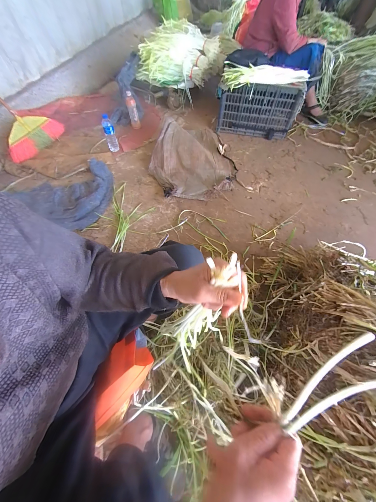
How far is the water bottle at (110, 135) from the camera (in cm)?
120.8
